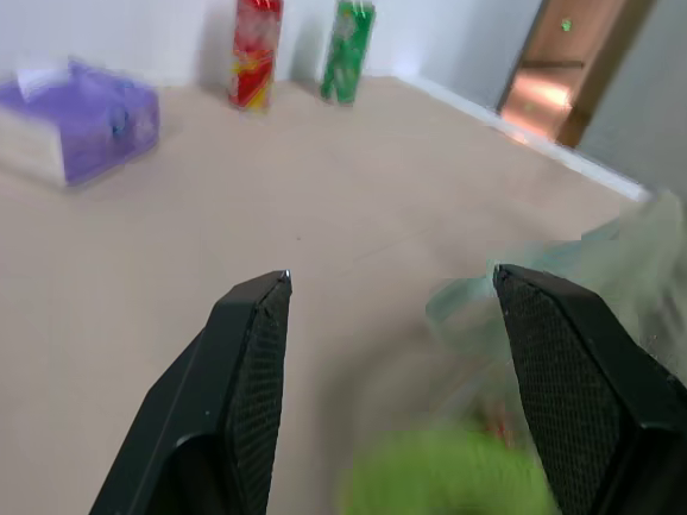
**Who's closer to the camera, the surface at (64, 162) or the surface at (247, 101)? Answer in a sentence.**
The nearer to the camera, of the surface at (64, 162) and the surface at (247, 101), is the surface at (64, 162).

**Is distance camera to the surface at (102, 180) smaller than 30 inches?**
Yes

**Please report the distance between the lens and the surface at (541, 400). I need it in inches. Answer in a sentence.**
By my estimate, the surface at (541, 400) is 3.1 inches from the camera.

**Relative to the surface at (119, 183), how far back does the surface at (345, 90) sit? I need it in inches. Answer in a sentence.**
The depth of the surface at (345, 90) exceeds that of the surface at (119, 183) by 11.2 inches.

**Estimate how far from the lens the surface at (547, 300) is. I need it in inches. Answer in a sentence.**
By my estimate, the surface at (547, 300) is 3.1 inches from the camera.

